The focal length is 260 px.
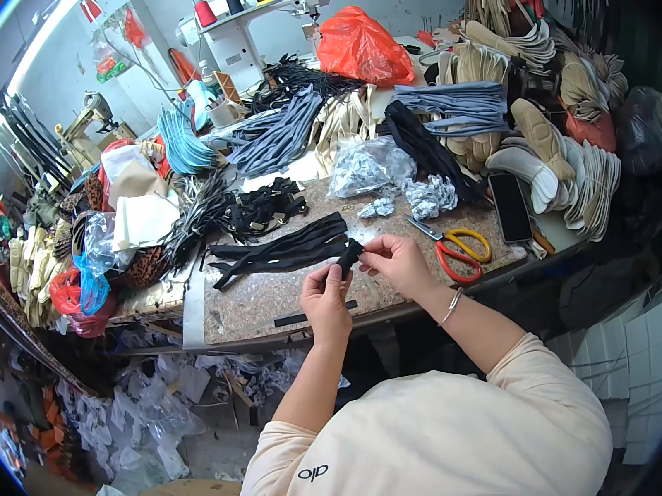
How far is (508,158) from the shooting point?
427mm

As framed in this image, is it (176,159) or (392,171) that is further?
(176,159)

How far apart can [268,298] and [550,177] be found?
64.0 cm

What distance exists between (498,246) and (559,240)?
0.175m

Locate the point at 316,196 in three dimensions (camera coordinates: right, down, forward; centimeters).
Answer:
(-3.3, -11.8, 58.0)

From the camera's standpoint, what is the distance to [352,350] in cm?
60.4

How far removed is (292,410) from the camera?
12.81 inches

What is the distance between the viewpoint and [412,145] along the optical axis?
0.542 meters

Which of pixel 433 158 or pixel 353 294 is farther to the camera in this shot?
pixel 433 158

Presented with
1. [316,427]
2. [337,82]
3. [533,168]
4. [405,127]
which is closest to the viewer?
[316,427]

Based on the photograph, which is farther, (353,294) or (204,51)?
(204,51)

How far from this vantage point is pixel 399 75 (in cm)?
57.5

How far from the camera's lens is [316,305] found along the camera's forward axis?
34.5 cm

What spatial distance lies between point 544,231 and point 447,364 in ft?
1.211

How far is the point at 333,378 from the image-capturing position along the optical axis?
1.115 ft

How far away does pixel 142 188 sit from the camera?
0.632m

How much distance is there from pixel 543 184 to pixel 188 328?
33.82 inches

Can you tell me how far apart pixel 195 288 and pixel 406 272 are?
0.474 metres

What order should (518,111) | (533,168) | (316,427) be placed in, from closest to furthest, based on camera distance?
(316,427) < (518,111) < (533,168)

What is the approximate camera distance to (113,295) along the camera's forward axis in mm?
560

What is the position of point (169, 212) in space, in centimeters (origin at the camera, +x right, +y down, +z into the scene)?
(-46.3, -9.9, 62.3)

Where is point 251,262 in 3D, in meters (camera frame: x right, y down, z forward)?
(-0.167, 0.031, 0.519)

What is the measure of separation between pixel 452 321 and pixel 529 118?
447 millimetres
